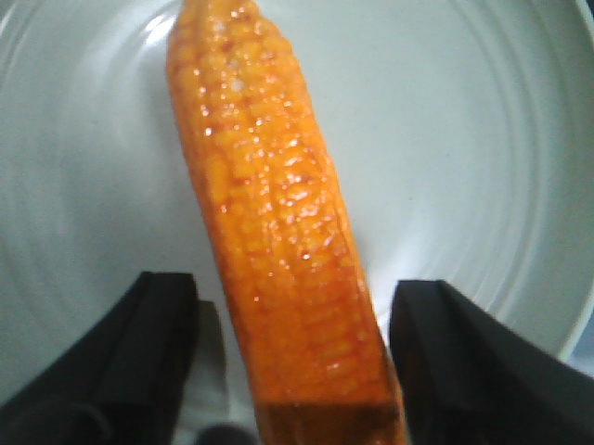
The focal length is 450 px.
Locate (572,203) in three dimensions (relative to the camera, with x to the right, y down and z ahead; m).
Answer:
(0.087, 0.000, 0.146)

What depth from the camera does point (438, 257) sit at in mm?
153

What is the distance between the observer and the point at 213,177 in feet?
0.347

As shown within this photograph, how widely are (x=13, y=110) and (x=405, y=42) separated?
0.395 ft

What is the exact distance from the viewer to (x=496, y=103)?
0.508 ft

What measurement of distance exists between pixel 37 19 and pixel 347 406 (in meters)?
0.130

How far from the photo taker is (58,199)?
132mm

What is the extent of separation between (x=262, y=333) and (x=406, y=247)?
66mm

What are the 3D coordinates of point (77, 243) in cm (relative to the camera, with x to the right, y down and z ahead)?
(-6.4, 1.2, 13.4)

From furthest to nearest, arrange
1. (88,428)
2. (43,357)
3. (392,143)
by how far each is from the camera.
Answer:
(392,143) > (43,357) > (88,428)

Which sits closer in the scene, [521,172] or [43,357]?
[43,357]

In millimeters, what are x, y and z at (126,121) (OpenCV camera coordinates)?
(-51, -24, 137)

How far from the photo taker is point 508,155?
0.507ft

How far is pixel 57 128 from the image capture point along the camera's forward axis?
132 millimetres

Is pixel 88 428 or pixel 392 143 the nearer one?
pixel 88 428

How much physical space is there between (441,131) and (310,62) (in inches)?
1.96

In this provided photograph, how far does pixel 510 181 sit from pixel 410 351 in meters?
0.085

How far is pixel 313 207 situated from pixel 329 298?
0.071ft

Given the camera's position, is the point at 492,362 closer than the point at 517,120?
Yes

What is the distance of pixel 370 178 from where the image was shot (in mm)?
150

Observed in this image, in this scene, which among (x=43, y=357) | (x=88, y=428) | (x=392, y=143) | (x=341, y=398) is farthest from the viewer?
(x=392, y=143)

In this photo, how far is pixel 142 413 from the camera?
2.87 inches

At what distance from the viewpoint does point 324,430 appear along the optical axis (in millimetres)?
105
